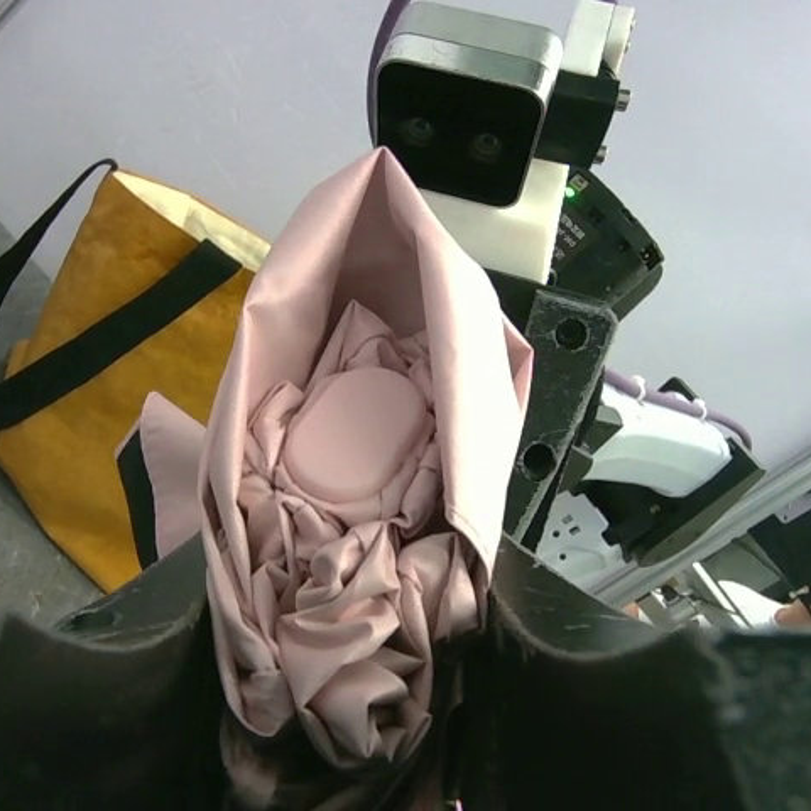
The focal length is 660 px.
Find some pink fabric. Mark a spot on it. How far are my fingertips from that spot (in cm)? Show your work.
Where the fingertips would meet: at (355, 494), depth ≈ 14.9 cm
Pink fabric: at (348, 544), depth ≈ 8.6 cm
Ahead = object depth − fingertip depth = 8.6 − 14.9 = -6.3 cm
Right of the fingertips ≈ 0.0 cm
Down from the fingertips ≈ -0.2 cm
Distance = √(ahead² + right² + down²) = √((-6.3)² + 0.0² + (-0.2)²) = 6.3 cm
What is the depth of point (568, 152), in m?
0.177
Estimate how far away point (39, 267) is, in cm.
78.1
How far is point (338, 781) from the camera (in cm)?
8.7
